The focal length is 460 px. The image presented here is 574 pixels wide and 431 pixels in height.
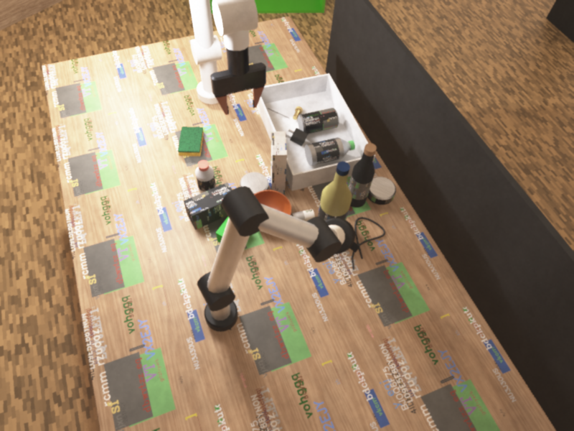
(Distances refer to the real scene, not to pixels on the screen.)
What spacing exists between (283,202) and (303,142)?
0.237 meters

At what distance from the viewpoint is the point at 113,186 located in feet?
4.464

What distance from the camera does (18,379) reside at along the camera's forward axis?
1.679m

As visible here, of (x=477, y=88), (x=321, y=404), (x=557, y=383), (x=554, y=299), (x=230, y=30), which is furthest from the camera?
(x=477, y=88)

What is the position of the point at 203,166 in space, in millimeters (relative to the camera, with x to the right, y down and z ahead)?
(-233, -137, 1276)

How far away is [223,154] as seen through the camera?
1446 mm

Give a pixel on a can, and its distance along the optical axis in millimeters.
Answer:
(318, 121), 1457 millimeters

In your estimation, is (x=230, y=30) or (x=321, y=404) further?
(x=321, y=404)

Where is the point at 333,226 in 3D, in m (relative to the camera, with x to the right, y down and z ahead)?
(0.102, 0.024, 0.995)

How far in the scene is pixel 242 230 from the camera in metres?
0.812

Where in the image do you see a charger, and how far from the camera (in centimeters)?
(298, 136), 143.8 centimeters

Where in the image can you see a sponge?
(190,141)

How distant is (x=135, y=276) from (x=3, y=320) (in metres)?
0.958

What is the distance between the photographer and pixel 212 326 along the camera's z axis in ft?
3.647

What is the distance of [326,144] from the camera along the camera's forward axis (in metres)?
1.391

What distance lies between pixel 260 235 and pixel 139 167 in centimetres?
44.4

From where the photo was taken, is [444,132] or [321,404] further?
[444,132]

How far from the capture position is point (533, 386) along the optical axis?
4.588ft

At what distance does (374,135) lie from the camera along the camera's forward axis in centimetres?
190.9

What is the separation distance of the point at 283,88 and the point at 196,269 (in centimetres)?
69.2
